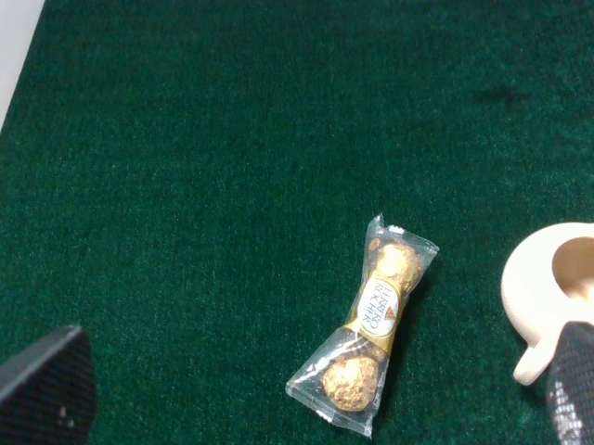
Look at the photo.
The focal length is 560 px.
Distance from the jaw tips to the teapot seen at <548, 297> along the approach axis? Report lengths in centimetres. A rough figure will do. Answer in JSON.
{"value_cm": 18}

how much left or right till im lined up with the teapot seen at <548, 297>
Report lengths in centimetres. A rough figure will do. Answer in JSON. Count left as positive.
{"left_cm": -14}

